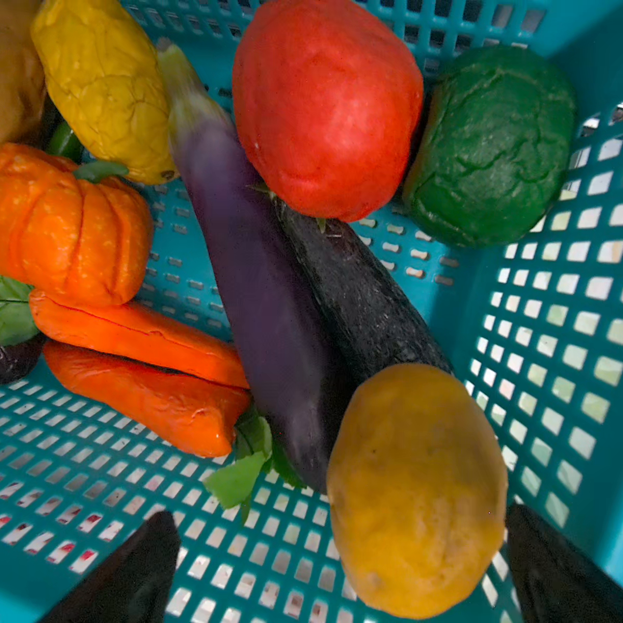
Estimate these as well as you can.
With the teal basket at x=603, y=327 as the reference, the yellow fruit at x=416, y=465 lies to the left in the picture.
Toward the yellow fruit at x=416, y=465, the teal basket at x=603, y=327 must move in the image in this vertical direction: down.
